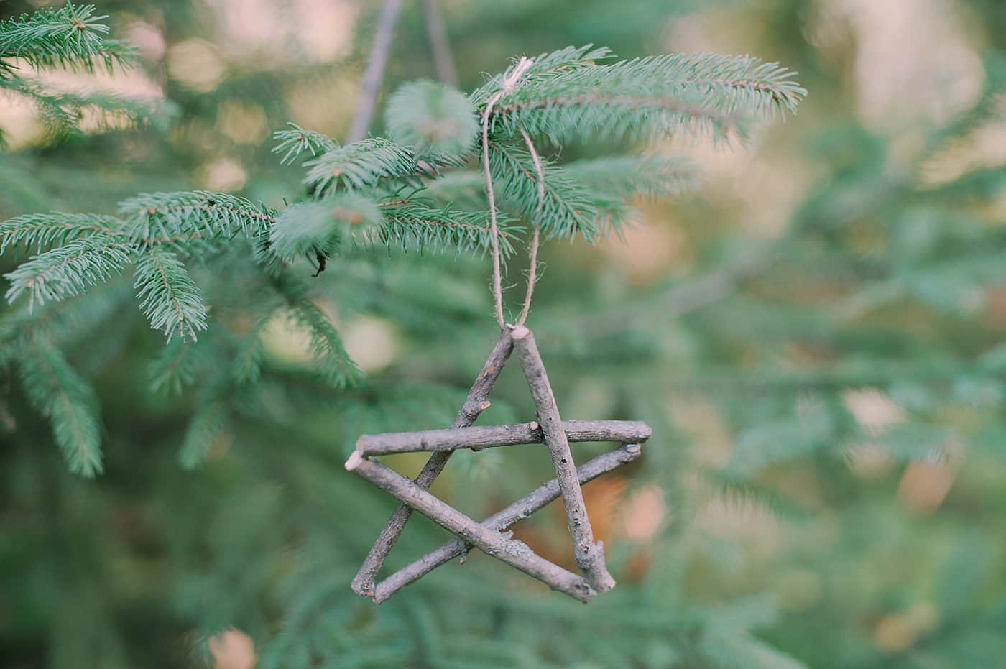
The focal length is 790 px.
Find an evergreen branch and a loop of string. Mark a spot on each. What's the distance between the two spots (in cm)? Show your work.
Evergreen branch: at (647, 97), depth ~ 27.6 cm
Loop of string: at (490, 193), depth ~ 27.9 cm
Difference in the image plane ~ 6.4 cm
Depth difference = 27.9 - 27.6 = 0.3 cm
Total distance = sqrt(difference in the image plane**2 + depth difference**2) = sqrt(6.4**2 + 0.3**2) = 6.4 cm
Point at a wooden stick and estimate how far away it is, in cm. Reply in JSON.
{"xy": [501, 437], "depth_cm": 28.7}
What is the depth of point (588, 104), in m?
0.27
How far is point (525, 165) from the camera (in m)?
0.29
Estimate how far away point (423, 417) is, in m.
0.38
